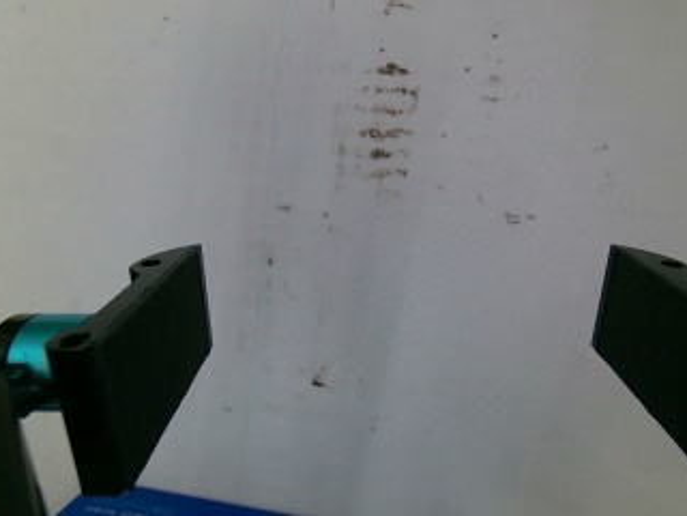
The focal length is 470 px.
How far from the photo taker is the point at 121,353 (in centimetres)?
7.3

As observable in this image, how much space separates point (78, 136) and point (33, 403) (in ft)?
0.808

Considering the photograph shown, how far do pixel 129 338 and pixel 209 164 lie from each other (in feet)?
0.677

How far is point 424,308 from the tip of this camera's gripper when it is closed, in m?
0.153

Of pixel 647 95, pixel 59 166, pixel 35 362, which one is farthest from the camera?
pixel 59 166

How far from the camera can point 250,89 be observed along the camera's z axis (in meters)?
0.260

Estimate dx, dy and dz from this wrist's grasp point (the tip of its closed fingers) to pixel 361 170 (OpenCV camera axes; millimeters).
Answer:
(-4, -55, 144)

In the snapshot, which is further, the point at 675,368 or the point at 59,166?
the point at 59,166

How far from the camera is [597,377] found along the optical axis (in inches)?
10.02

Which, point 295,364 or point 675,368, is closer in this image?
point 675,368

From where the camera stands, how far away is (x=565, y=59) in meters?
0.240

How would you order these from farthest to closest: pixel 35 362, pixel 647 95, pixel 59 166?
pixel 59 166 > pixel 647 95 > pixel 35 362

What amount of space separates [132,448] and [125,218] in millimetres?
228

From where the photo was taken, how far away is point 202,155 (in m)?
0.266

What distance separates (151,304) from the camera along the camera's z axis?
0.083 metres

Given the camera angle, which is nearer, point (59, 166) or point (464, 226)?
point (464, 226)

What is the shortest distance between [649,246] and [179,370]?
25.2cm

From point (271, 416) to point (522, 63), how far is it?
242 millimetres

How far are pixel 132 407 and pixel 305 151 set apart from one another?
20.2 centimetres

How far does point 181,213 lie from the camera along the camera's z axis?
0.890ft

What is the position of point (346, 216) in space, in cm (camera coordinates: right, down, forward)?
(0.2, -2.3, 26.1)

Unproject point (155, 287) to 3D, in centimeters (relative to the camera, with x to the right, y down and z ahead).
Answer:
(-3.3, 0.5, 8.4)

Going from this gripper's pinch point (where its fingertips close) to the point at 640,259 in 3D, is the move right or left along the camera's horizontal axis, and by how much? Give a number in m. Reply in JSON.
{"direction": "right", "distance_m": 0.045}

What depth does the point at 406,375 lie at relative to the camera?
266 mm

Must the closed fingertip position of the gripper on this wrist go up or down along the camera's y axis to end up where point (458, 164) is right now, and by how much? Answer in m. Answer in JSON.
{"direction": "up", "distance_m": 0.058}

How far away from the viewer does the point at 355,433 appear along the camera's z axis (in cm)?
27.3

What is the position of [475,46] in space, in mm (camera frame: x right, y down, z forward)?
(70, -112, 244)
